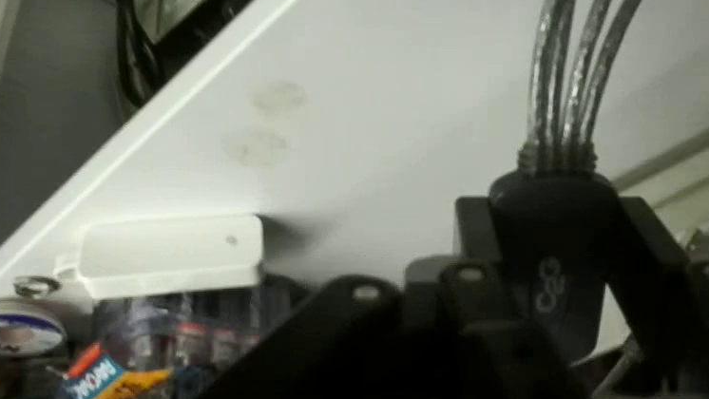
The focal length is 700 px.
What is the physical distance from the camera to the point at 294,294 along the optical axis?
34.7cm

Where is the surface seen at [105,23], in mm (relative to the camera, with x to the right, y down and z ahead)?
(-191, -137, 569)

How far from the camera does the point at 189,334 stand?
0.994 ft

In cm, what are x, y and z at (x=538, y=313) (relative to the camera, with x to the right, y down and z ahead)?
(4.3, 2.7, 16.0)

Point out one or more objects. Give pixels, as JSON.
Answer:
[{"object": "extension cables", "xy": [550, 252]}]

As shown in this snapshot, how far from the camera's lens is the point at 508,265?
0.157 metres

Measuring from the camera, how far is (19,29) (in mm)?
515

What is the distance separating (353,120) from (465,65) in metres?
0.045

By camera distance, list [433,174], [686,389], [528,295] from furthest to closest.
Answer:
[433,174] > [528,295] > [686,389]

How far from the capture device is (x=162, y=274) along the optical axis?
28.4 cm

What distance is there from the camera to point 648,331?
136mm

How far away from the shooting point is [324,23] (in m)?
0.216

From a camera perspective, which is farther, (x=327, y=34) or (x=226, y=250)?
(x=226, y=250)

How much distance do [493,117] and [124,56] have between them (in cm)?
34.1

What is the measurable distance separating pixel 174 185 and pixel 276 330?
6.99 inches

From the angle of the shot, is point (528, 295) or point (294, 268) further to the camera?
point (294, 268)

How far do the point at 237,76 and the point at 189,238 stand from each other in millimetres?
87

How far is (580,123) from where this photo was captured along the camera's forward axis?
15.5 cm
